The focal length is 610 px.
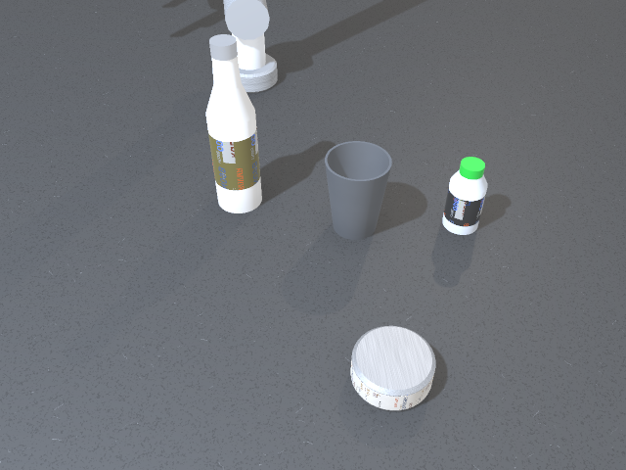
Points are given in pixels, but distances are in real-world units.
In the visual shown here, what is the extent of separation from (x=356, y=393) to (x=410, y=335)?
0.266ft

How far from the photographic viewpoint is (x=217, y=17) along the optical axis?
1272mm

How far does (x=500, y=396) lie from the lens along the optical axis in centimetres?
61.4

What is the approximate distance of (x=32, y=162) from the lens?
0.905 meters

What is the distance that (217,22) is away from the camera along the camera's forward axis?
1.255m

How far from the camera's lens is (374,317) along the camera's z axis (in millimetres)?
690

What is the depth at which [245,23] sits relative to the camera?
970mm

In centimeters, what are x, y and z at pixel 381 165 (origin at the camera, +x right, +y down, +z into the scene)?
(8.7, -8.6, 75.6)

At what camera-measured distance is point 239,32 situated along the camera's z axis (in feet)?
3.210

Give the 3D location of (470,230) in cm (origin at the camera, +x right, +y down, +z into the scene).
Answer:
(20.7, -0.6, 78.7)

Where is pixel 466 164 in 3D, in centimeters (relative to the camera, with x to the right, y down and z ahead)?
(18.9, -8.7, 73.9)

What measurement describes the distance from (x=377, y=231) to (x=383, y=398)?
26.5 centimetres

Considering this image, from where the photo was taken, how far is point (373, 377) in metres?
0.591

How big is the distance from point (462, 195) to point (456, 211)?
29 mm

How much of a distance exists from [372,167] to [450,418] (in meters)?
0.326

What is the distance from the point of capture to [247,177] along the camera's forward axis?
0.786 m

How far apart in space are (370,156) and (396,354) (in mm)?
270
